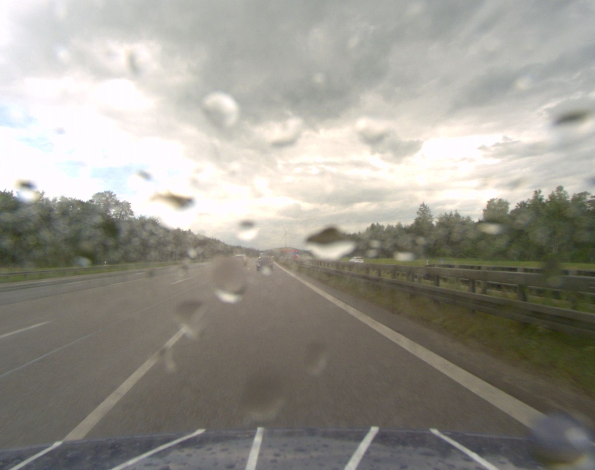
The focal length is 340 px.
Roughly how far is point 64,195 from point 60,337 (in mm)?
84457

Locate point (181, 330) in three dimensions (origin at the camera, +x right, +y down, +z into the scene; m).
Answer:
(-2.66, 2.16, 7.19)

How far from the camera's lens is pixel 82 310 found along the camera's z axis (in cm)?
1028

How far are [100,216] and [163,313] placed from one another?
6442cm

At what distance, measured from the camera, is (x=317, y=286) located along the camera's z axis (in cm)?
1710

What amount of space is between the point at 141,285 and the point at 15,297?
20.8ft

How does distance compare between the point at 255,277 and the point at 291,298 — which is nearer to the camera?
the point at 291,298

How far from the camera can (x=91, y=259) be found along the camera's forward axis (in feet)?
197

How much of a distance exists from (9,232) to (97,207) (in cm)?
2692

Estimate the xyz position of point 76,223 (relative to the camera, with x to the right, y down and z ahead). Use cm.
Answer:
(-4363, -219, 6197)

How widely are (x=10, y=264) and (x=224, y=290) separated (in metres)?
38.1

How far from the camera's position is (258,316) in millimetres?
9001

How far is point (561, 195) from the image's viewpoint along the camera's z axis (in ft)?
219

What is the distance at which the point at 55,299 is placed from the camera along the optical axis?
13.0 m

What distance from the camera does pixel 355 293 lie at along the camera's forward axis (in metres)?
12.6

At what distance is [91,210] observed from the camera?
62836 mm

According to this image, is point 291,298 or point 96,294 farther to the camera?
point 96,294

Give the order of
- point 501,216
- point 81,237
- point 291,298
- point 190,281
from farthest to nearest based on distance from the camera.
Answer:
point 501,216
point 81,237
point 190,281
point 291,298

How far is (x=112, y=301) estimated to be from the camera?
41.0ft

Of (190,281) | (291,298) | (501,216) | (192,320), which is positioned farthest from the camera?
(501,216)

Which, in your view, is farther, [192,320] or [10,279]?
[10,279]

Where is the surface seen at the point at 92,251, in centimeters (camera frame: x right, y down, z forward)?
(-3976, 321, 6079)

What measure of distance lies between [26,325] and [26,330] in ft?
2.88
